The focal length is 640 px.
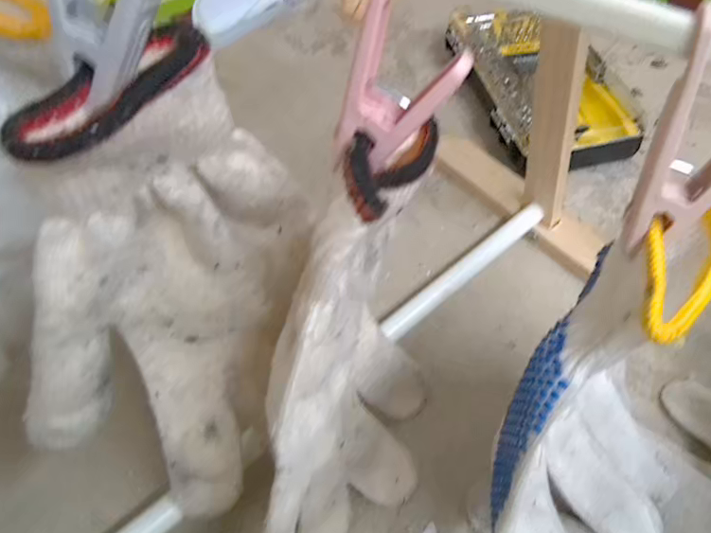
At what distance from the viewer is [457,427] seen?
0.361 metres

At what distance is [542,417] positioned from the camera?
0.727 feet

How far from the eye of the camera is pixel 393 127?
20.4 cm

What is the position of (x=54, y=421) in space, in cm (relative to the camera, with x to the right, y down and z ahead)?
(-10.8, 5.5, 28.3)

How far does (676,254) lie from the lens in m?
0.190

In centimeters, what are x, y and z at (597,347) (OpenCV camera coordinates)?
(8.2, 2.6, 20.4)

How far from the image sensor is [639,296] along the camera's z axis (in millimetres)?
186

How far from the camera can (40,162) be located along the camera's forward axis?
0.217 meters

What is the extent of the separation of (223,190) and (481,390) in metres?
0.191

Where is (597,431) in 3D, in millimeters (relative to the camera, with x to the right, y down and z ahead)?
(131, 84, 325)

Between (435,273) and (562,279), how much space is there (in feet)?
0.288

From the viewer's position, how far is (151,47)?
0.716ft

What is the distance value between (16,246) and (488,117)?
0.351 metres

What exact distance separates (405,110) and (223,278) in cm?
11.0

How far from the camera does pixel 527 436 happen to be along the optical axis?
0.229 metres

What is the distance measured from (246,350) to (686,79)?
21.4cm

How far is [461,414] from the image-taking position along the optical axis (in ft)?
1.201
